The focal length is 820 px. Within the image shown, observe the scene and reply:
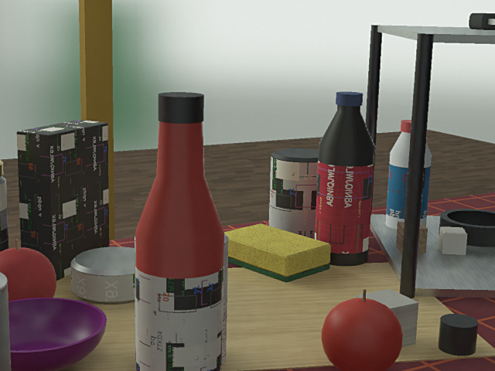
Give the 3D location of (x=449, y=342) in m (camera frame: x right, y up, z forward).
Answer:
(0.172, -0.134, 0.700)

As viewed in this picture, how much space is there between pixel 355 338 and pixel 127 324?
22.7cm

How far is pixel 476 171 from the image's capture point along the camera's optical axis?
17.119 ft

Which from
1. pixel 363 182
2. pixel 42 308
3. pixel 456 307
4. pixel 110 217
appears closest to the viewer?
pixel 42 308

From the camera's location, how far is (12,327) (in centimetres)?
70.0

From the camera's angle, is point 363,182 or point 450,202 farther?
point 450,202

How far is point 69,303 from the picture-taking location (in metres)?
0.712

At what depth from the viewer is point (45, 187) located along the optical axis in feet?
2.730

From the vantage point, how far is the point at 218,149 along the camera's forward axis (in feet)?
18.943

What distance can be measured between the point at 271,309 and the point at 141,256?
0.280 m

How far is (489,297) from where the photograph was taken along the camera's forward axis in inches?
33.10

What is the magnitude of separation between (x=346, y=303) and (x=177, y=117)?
0.225 metres

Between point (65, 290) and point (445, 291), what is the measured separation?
38.7cm

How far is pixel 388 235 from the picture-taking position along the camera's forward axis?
102.9cm

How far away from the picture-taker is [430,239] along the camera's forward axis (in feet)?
3.325

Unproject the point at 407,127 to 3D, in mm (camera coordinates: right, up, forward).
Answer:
(202, 73, 1038)

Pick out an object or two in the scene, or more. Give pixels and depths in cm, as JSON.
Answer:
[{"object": "box", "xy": [63, 190], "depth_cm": 85.0}, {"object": "cylinder", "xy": [458, 335], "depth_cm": 69.5}]

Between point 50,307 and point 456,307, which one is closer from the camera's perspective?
point 50,307
